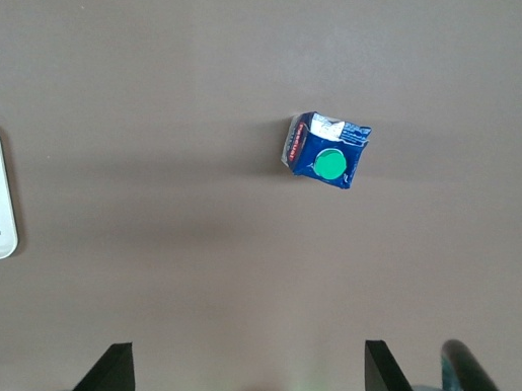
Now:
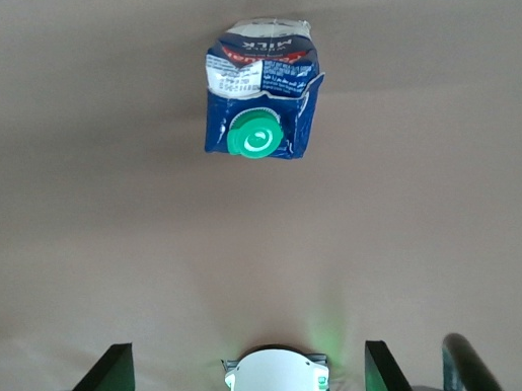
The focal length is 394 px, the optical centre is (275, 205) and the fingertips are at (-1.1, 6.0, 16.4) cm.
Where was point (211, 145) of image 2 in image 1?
[300, 166]
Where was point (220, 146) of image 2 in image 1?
[306, 168]
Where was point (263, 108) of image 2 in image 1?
[337, 150]
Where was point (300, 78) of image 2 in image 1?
[363, 134]
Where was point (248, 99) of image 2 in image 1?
[333, 141]
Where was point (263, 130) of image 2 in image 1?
[335, 162]
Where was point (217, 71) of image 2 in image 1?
[319, 122]
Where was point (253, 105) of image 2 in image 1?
[333, 146]
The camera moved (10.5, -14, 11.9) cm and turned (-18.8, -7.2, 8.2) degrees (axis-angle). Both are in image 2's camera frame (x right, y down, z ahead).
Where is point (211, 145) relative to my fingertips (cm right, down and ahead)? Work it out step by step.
In image 1: (300, 166)
Lens distortion: small
Corrected for the turn = (300, 166) rotated by (18.8, 7.2, -8.2) degrees = (339, 17)
Parallax in x = 339 - 211 = 128 px
Pixels from centre = 339 - 275 = 64 px
Depth = (focal length · move right - pixels from centre · move ahead) / parallax = (394 · 10.5 - 64 · 11.9) / 128 = (4137 - 761.6) / 128 = 3375.4 / 128 = 26.4 cm
Right of the camera = (x - centre x) · depth / focal length = (211 - 275) · 26.4 / 394 = -4.3 cm
Down from the camera = (y - centre y) · depth / focal length = (145 - 205) · 26.4 / 394 = -4.0 cm
Offset = (right, down, depth) - fingertips = (-4.3, -4.0, 26.4) - (-1.1, 6.0, 16.4) = (-3.2, -10.0, 10.0) cm
Would the fingertips close on that exact spot? no
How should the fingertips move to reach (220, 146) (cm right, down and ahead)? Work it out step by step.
In image 1: (306, 168)
Lens distortion: small
Corrected for the turn = (306, 168) rotated by (18.8, 7.2, -8.2) degrees = (346, 18)
Parallax in y = 18 - 146 = -128 px
Pixels from centre = 18 - 205 = -187 px
Depth = (focal length · move down - pixels from centre · move ahead) / parallax = (394 · (-14) - (-187) · 11.9) / (-128) = (-5516 - (-2225.3)) / (-128) = -3290.7 / (-128) = 25.7 cm
Right of the camera = (x - centre x) · depth / focal length = (220 - 275) · 25.7 / 394 = -3.6 cm
Down from the camera = (y - centre y) · depth / focal length = (146 - 205) · 25.7 / 394 = -3.8 cm
Offset = (right, down, depth) - fingertips = (-3.6, -3.8, 25.7) - (-1.1, 6.0, 16.4) = (-2.5, -9.8, 9.3) cm
Would the fingertips close on that exact spot? no
